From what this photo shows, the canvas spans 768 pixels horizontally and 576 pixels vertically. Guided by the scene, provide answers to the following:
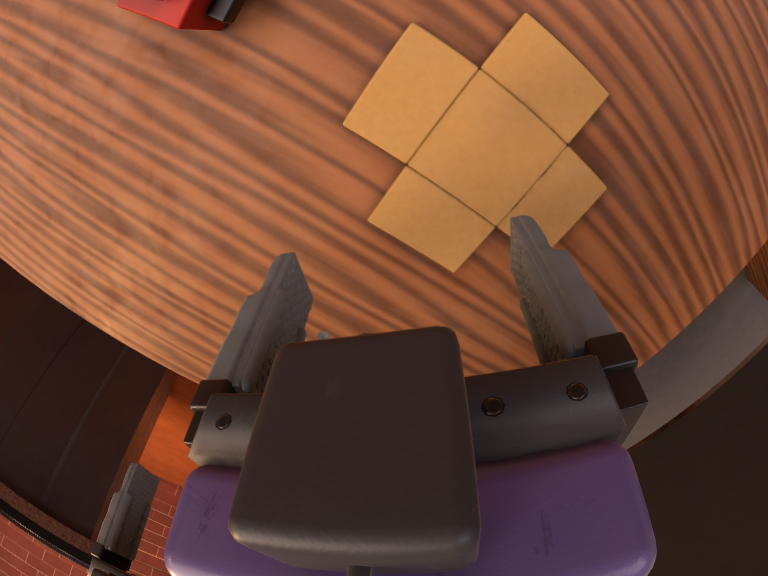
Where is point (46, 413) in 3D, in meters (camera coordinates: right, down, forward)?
(-1.282, 0.477, 0.855)

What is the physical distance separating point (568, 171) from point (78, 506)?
5.053ft

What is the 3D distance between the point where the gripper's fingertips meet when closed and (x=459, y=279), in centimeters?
13.6

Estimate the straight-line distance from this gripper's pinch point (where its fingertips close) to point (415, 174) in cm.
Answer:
9.4

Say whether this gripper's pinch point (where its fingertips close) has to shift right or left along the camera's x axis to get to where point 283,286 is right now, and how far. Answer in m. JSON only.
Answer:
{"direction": "left", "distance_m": 0.050}

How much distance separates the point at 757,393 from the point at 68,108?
167.2 centimetres

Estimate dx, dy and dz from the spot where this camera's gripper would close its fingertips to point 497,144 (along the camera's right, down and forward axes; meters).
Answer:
(0.065, -0.081, 0.053)

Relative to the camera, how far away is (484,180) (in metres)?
0.226

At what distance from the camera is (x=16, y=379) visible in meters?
0.828

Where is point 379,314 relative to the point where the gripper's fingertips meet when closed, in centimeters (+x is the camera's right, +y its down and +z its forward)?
(-1.3, 3.6, 15.0)

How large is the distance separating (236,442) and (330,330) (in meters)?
0.252

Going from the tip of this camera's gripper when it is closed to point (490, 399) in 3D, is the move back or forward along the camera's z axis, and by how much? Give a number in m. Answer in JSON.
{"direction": "back", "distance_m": 0.091}

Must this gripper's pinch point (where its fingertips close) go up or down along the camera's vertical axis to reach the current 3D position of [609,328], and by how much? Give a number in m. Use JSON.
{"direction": "down", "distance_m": 0.024}

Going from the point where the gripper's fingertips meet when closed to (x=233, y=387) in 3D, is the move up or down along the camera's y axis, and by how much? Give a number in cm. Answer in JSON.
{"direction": "down", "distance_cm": 4.3}

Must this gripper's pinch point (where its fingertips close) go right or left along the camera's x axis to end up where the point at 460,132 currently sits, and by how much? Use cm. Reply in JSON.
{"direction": "right", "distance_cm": 3.9}

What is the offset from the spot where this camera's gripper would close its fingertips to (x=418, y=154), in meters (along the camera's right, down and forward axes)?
(0.013, -0.074, 0.061)

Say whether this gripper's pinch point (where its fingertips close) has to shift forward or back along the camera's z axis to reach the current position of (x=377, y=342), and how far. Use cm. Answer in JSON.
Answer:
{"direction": "back", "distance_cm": 10.2}

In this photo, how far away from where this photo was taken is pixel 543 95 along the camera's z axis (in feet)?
0.617

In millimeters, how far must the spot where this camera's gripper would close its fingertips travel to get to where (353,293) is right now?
143

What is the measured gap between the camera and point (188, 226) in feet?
0.851
